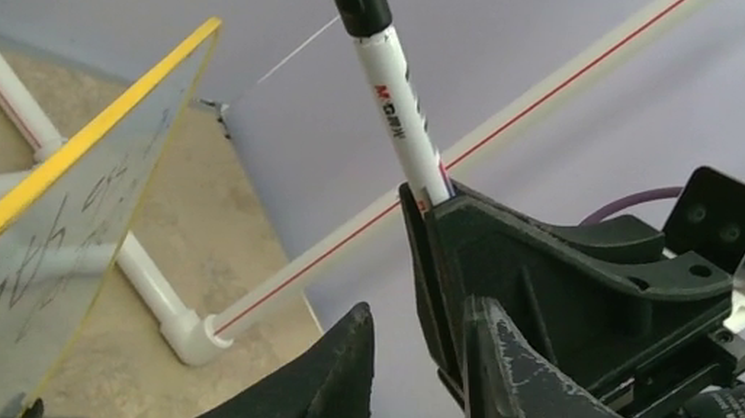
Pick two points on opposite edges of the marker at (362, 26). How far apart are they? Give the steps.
Real size ≈ 1.0 cm
Edge pixels: (347, 32), (391, 15)
Size in the image = √((391 − 347)² + (32 − 15)²) = 47 px
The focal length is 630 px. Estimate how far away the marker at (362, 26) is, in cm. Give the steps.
Depth = focal length × real size / size in the image = 630 × 1.0 / 47 = 13.4 cm
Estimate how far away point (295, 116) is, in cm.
91.3
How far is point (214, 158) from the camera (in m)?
0.816
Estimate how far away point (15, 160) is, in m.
0.539
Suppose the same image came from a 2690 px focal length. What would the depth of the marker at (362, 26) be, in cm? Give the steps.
Depth = focal length × real size / size in the image = 2690 × 1.0 / 47 = 57.2 cm
